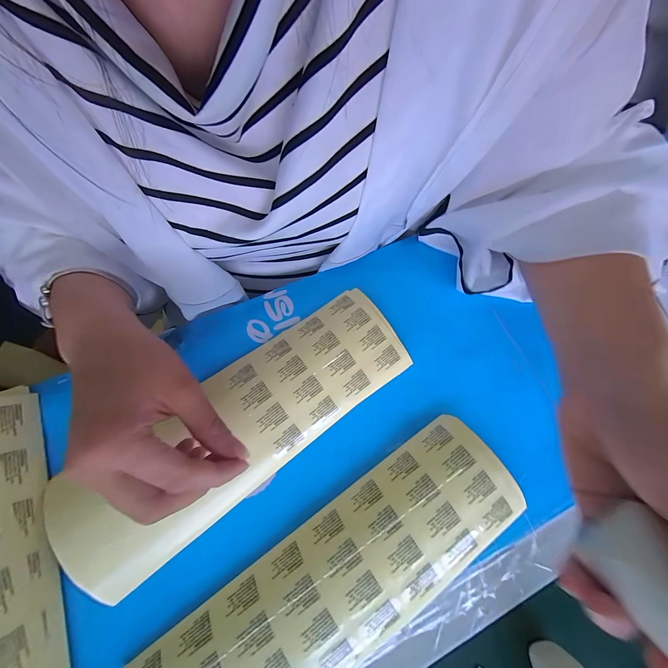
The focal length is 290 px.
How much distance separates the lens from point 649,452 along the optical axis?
0.430ft

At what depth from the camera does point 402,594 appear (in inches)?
8.13

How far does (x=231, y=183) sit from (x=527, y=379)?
0.982ft

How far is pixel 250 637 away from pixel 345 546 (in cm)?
8.4

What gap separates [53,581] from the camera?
8.28 inches

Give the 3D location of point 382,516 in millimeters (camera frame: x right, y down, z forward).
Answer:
(37, 141, 221)

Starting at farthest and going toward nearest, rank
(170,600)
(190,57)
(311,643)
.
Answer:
(170,600) → (311,643) → (190,57)

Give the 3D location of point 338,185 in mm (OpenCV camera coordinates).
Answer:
(3, -99, 191)

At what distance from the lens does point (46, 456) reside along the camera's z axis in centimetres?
24.0

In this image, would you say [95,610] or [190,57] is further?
[95,610]

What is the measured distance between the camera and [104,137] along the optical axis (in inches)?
6.19

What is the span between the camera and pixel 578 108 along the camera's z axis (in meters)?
0.18

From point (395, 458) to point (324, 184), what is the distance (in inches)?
8.69

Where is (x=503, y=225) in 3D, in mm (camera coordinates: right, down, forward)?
(147, -94, 249)

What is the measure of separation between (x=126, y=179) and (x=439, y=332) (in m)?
0.31

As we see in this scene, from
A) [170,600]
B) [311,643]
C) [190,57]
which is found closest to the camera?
[190,57]

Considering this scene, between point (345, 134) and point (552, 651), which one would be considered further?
point (552, 651)

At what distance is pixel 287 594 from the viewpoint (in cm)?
20.5

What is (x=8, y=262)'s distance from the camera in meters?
0.23

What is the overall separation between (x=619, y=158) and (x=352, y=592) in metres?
0.36

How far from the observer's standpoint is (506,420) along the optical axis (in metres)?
0.28

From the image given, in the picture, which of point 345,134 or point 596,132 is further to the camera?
point 596,132

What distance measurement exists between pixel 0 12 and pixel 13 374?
825mm
